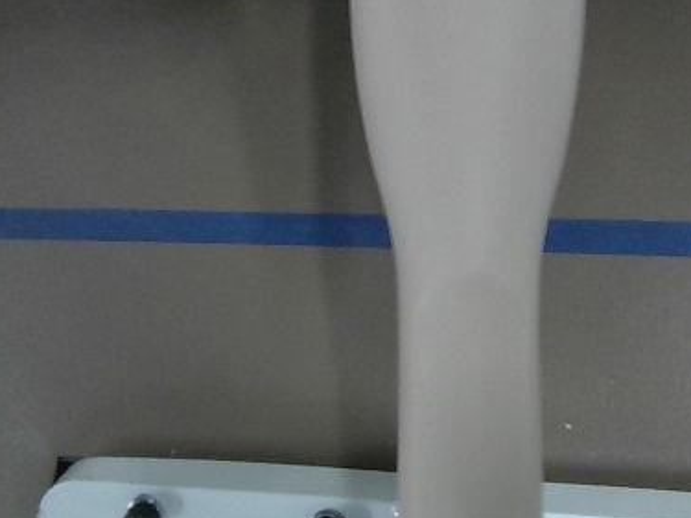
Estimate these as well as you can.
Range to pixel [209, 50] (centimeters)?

23 centimeters

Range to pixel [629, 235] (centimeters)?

22 centimeters

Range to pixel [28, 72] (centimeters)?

24 centimeters

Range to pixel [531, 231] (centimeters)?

12 centimeters

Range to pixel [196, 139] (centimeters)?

24 centimeters

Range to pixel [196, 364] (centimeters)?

27 centimeters

